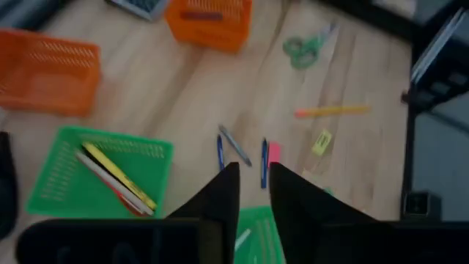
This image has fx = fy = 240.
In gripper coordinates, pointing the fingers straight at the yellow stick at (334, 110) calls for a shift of 0.19 m to the right and 0.06 m down.
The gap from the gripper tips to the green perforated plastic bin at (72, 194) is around 0.34 m.
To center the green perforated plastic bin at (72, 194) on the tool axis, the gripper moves 0.24 m to the left and 0.14 m down.
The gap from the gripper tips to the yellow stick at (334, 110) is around 0.42 m.
